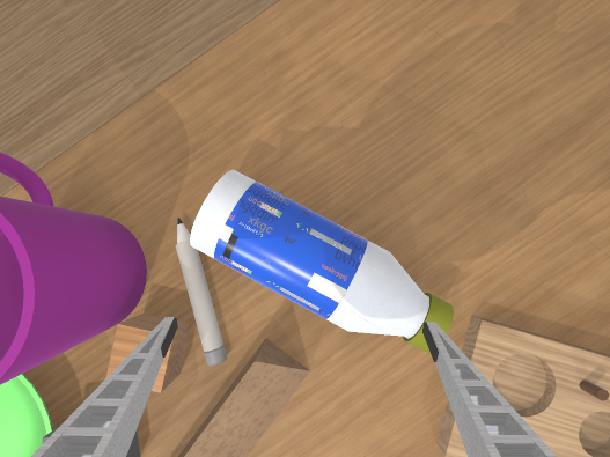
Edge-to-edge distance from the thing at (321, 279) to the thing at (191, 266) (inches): 0.3 inches
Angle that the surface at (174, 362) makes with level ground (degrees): 90°
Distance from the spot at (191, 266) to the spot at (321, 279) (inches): 3.4 inches
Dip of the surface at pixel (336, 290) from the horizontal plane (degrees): 16°
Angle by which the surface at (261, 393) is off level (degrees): 54°
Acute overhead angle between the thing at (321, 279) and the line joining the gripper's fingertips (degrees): 27°
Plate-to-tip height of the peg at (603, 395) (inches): 0.5 inches
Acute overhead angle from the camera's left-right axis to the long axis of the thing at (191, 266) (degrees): 74°
